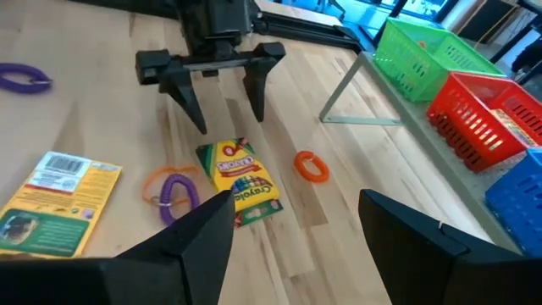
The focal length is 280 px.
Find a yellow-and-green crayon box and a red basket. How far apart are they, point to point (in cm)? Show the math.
Yellow-and-green crayon box: at (234, 169), depth ≈ 34.0 cm
Red basket: at (467, 104), depth ≈ 28.1 cm
Difference across the image ≈ 26.1 cm
Depth difference = 34.0 − 28.1 = 5.9 cm
Straight-line distance = √(difference across the image² + depth difference²) = √(26.1² + 5.9²) = 26.8 cm
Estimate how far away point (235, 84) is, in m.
0.46
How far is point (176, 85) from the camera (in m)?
0.30
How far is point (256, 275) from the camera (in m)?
0.28
